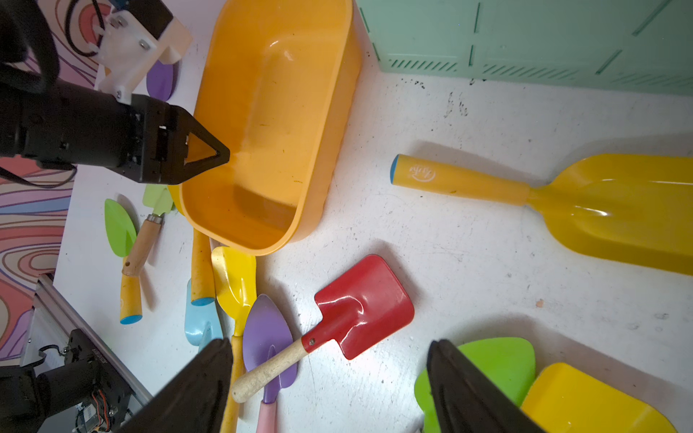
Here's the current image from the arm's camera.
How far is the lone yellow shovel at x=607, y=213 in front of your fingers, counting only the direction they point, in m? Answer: 0.094
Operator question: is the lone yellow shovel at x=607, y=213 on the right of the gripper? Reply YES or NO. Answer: YES
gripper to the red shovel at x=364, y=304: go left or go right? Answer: right
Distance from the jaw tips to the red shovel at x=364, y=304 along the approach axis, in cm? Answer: 11.2
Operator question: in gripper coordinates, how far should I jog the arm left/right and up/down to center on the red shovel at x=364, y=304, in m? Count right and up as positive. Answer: (0.026, -0.088)
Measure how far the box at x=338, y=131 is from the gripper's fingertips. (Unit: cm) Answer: 19.3
